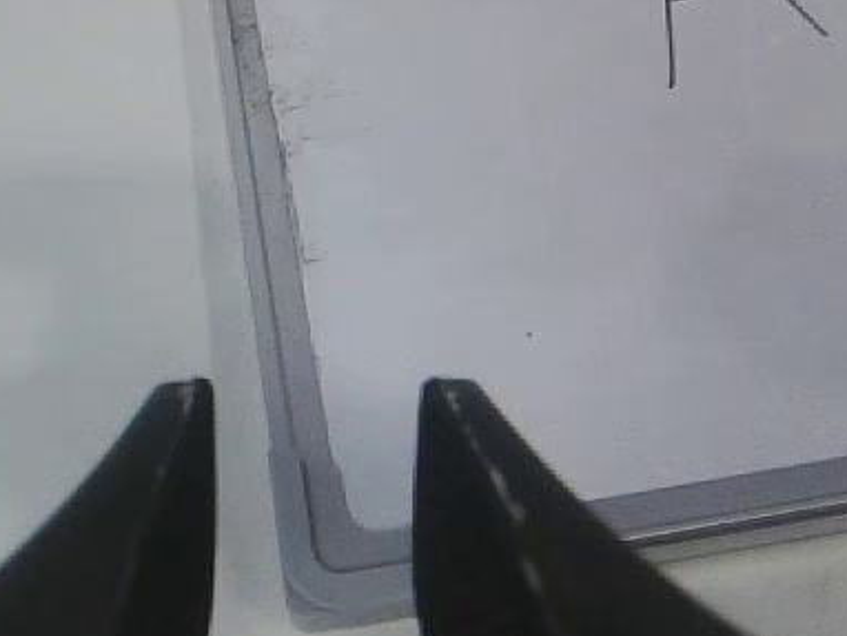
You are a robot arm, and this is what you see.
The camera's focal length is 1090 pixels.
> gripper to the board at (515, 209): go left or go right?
right
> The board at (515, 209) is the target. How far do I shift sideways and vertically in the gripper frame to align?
7.1 centimetres right / 7.1 centimetres down
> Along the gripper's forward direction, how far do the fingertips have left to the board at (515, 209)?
about 23.9 centimetres
